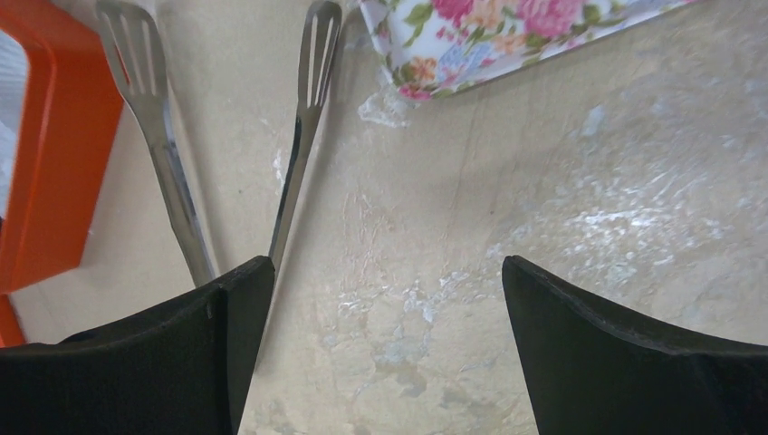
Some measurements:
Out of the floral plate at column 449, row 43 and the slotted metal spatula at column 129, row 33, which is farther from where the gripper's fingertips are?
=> slotted metal spatula
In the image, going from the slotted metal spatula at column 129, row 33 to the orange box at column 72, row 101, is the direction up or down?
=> down
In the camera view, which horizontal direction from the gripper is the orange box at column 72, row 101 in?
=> left
